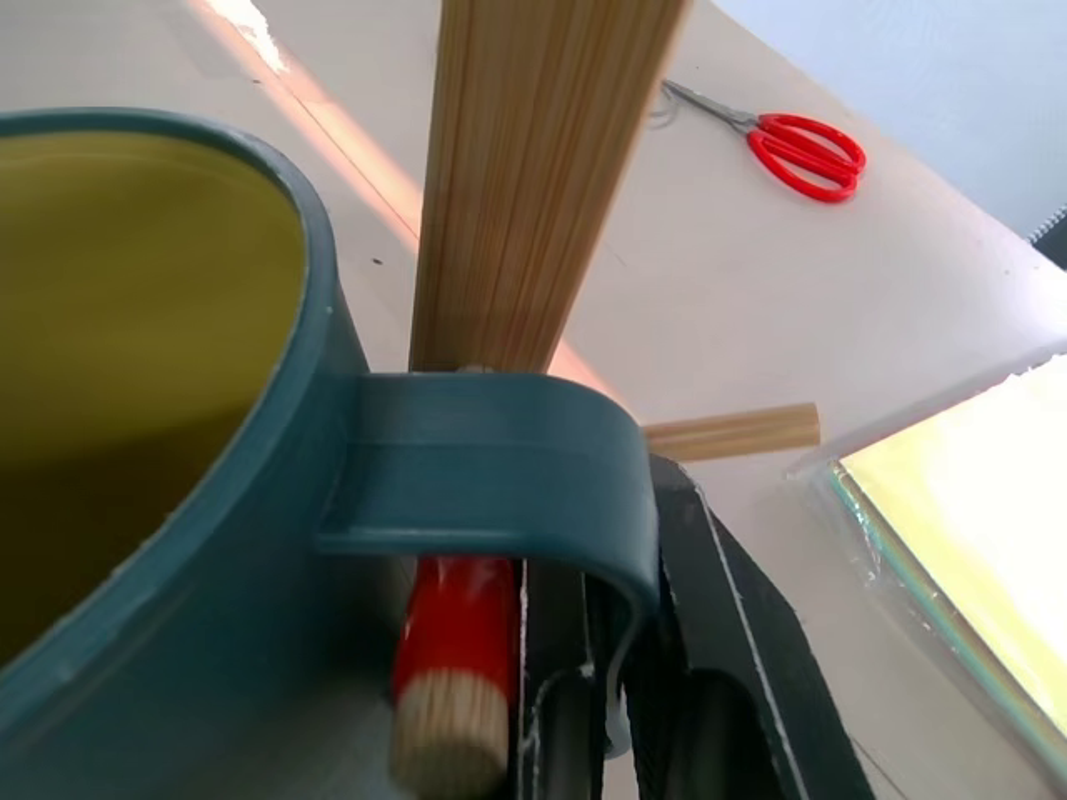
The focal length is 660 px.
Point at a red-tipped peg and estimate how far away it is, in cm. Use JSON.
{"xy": [449, 669], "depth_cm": 5.7}
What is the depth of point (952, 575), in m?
0.271
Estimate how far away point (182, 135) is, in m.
0.075
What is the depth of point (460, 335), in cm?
11.4
